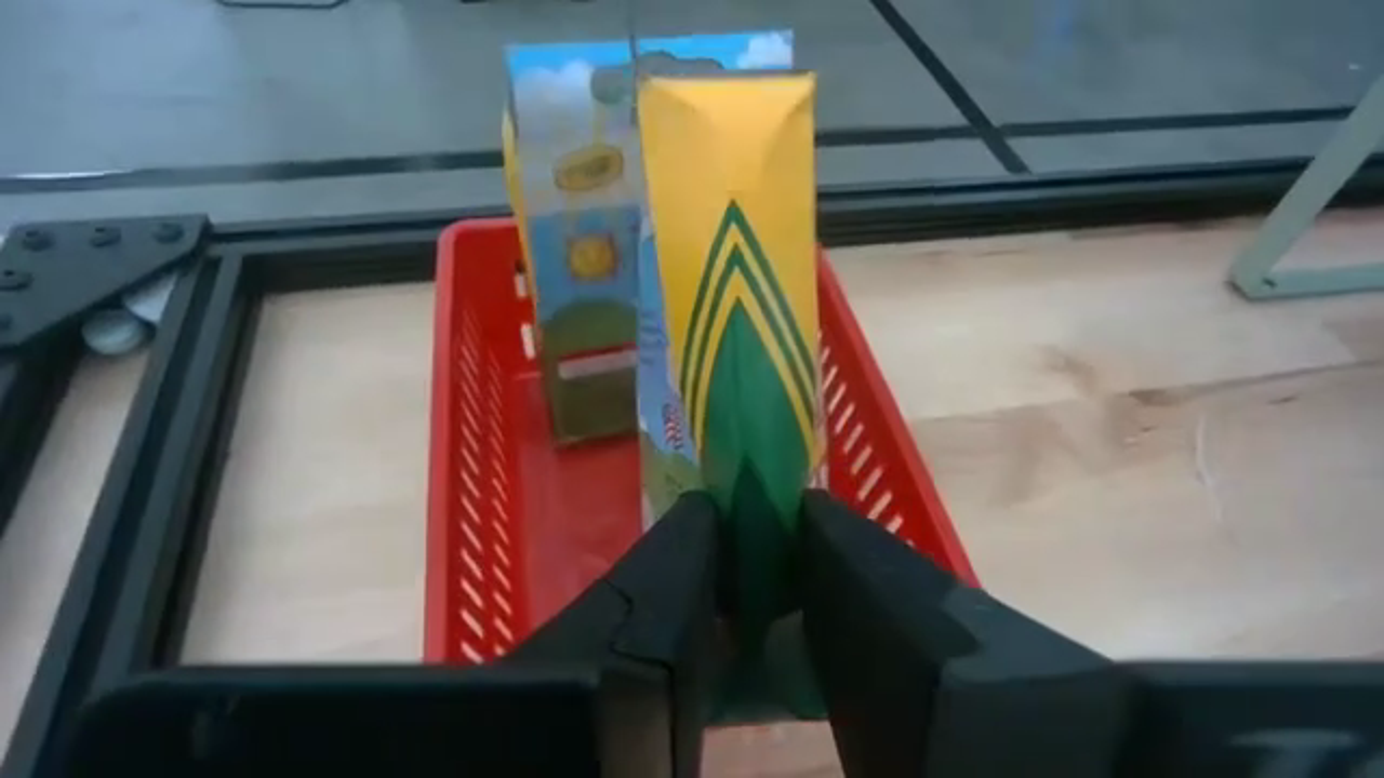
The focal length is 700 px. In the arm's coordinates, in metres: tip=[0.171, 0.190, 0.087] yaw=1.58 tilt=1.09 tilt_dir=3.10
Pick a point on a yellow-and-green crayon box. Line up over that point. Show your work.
Yellow-and-green crayon box: pixel (725, 284)
Spot straight below the gripper: (761, 517)
Offset right in the picture ≈ -0.010 m
Offset up in the picture ≈ 0.015 m
Picture right, in the arm's axes = (cos(yaw), sin(yaw)) = (cos(1.58), sin(1.58)) = (-0.009, 1.000)
Picture up, in the arm's axes = (-sin(yaw), cos(yaw)) = (-1.000, -0.009)
Move = offset right × picture right + offset up × picture up = -0.010 × (-0.009, 1.000) + 0.015 × (-1.000, -0.009) = (-0.015, -0.010) m
Goal = tip + move = (0.171, 0.190) + (-0.015, -0.010) = (0.156, 0.180) m
Distance to move = √((-0.015)² + (-0.010)²) = 0.018 m
Lined up already (within 0.02 m)? 0.018 < 0.02, so yes
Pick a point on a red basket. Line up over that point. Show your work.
Red basket: pixel (466, 457)
Spot straight below the gripper: (761, 517)
Offset right in the picture ≈ -0.064 m
Offset up in the picture ≈ 0.046 m
Picture right, in the arm's axes = (cos(yaw), sin(yaw)) = (cos(1.58), sin(1.58)) = (-0.009, 1.000)
Picture up, in the arm's axes = (-sin(yaw), cos(yaw)) = (-1.000, -0.009)
Move = offset right × picture right + offset up × picture up = -0.064 × (-0.009, 1.000) + 0.046 × (-1.000, -0.009) = (-0.045, -0.064) m
Goal = tip + move = (0.171, 0.190) + (-0.045, -0.064) = (0.126, 0.126) m
Distance to move = √((-0.045)² + (-0.064)²) = 0.078 m
Lined up already (within 0.02 m)? 0.078 ≥ 0.02, so no
